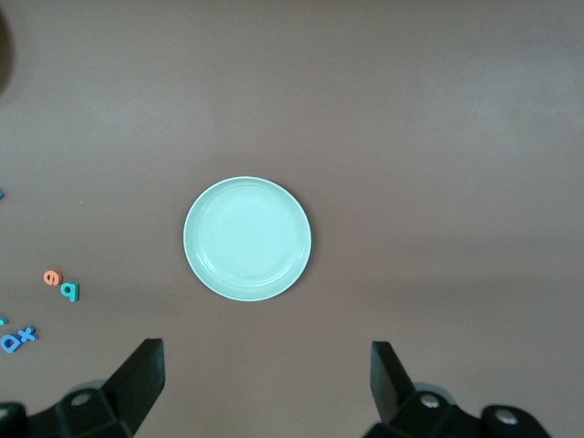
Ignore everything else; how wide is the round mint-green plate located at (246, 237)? ~20 cm.
